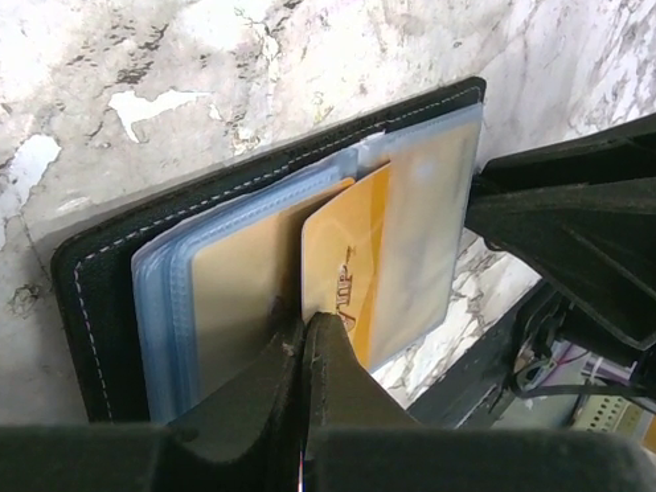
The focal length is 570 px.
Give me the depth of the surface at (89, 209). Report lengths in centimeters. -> 10.4
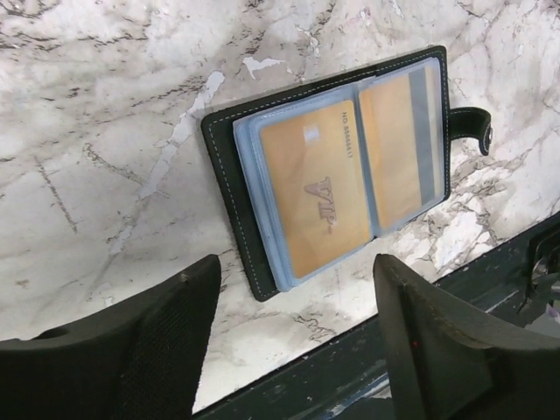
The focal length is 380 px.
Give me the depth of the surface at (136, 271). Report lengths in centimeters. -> 17.6
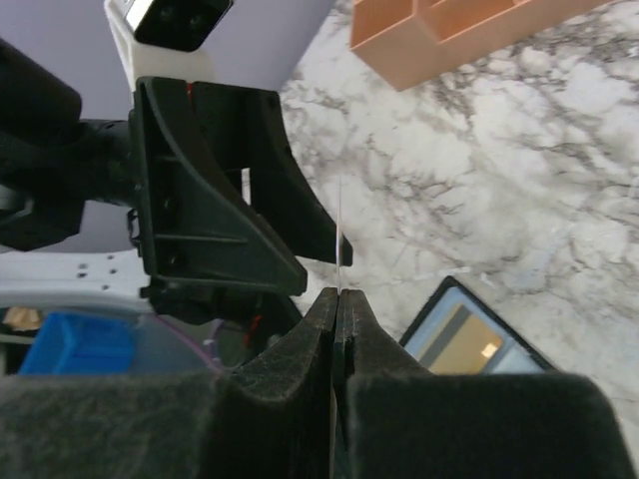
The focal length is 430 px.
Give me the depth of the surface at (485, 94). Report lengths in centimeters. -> 42.1
